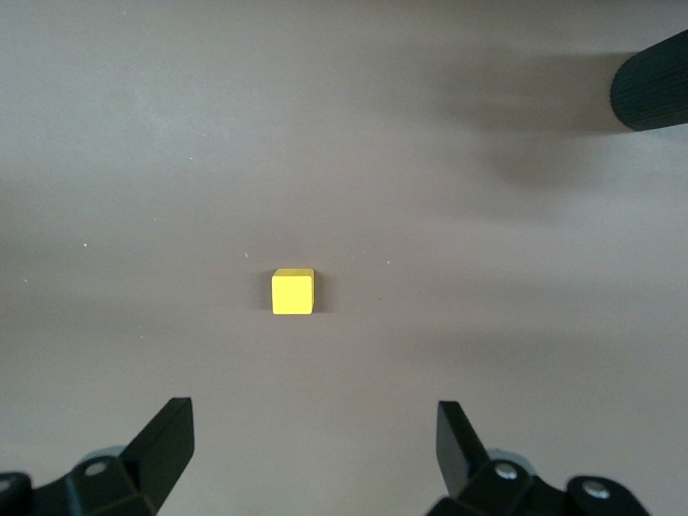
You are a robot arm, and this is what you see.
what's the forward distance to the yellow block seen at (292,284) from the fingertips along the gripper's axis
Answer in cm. 35.5
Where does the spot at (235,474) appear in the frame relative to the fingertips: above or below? below
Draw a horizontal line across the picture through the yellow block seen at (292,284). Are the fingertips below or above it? below
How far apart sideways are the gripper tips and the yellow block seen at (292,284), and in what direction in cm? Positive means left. +5.3
